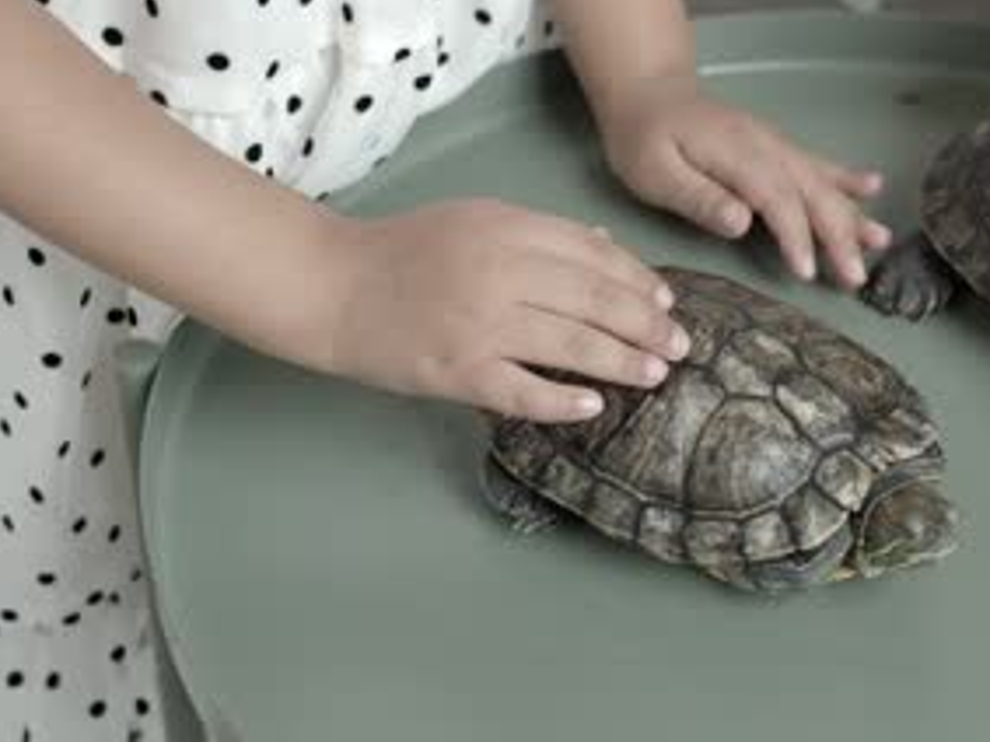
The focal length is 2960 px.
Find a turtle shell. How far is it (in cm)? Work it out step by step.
Position in the image: (732, 435)
Edge pixels: (515, 477), (921, 400)
Size in pixels = sqrt((921 - 515)^2 + (477 - 400)^2) = 413 px
Physical size ≈ 13.1 cm
Distance from the camera = focal length * physical size / size in pixels = 2960 * 13.1 / 413 = 93.9 cm
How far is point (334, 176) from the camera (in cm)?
108.4
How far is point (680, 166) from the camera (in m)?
1.053
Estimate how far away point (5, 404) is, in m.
1.105
